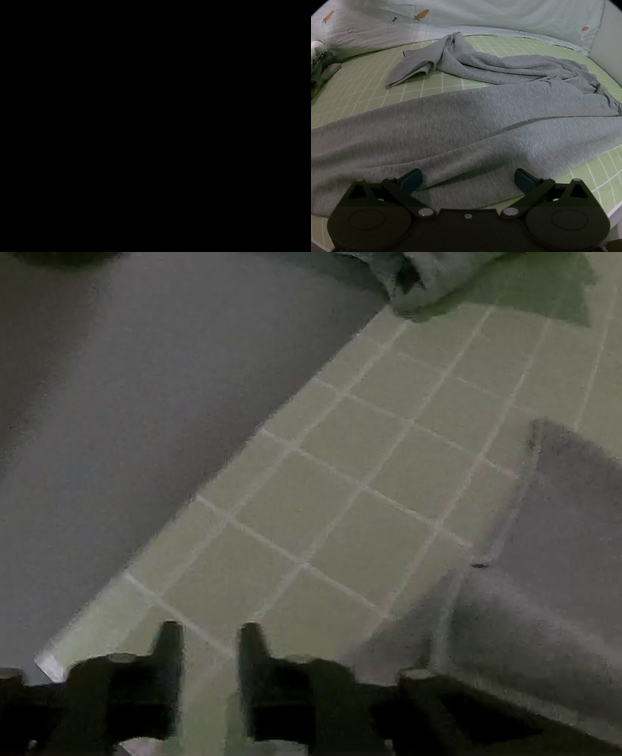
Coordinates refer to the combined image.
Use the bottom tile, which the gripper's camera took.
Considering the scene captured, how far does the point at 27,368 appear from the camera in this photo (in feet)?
0.867

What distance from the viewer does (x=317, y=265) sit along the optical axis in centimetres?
32.6

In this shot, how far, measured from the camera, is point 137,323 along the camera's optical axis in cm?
28.9

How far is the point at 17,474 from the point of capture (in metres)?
0.225

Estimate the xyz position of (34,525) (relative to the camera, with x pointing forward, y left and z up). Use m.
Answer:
(0.211, 0.118, -0.010)

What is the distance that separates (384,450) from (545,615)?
3.97 inches

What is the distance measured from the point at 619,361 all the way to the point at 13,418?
0.353 m

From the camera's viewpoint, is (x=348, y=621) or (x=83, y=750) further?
(x=348, y=621)

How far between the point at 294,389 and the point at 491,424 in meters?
0.099

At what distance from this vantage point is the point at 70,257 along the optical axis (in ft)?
1.075

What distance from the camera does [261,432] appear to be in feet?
0.804

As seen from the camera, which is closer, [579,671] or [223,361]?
[579,671]

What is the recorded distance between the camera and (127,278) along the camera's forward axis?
1.036 ft

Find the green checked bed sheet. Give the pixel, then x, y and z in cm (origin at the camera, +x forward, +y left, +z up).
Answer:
[356,445], at (24.3, -2.1, 2.6)

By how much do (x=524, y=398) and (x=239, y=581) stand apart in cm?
17.6

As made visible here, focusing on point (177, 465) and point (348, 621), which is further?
point (177, 465)

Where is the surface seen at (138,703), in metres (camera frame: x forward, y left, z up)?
(0.086, 0.029, -0.035)

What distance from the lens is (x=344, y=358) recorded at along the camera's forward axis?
27.6cm
